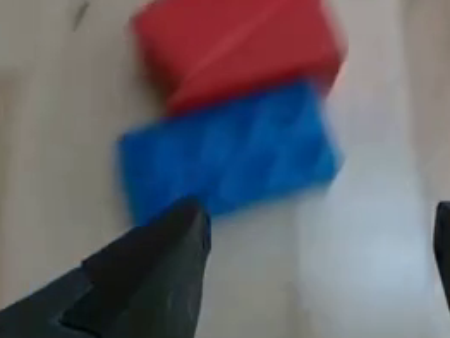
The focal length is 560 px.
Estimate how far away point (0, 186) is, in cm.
18.3
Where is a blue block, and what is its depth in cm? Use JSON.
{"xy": [227, 153], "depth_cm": 17.0}
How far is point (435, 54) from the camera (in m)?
0.210
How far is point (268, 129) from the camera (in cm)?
17.4
